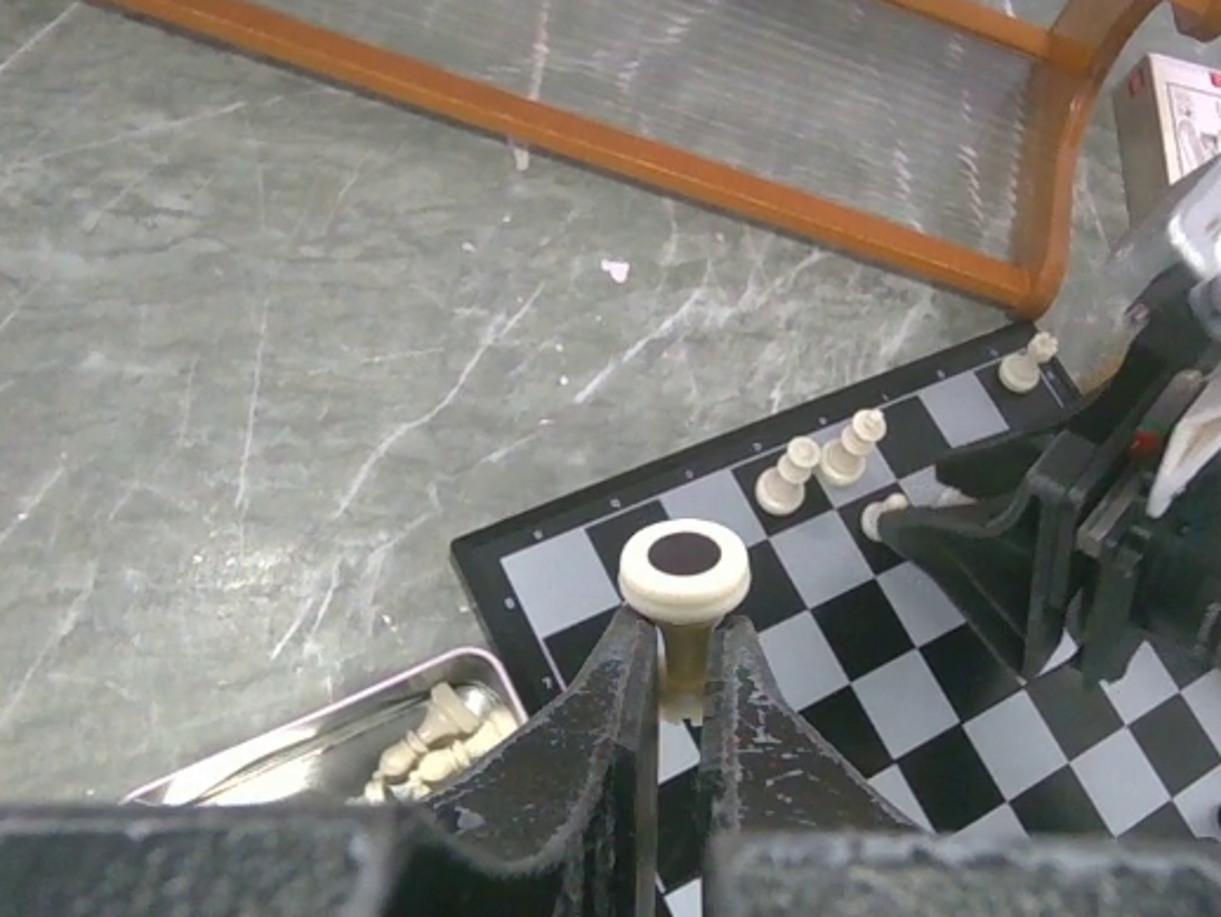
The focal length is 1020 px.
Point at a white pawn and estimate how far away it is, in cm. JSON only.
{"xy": [786, 479], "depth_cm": 38.7}
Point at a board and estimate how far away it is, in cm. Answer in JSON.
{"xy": [1007, 757], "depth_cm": 38.1}
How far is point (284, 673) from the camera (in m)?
0.347
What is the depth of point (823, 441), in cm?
41.6
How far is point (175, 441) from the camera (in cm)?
36.9
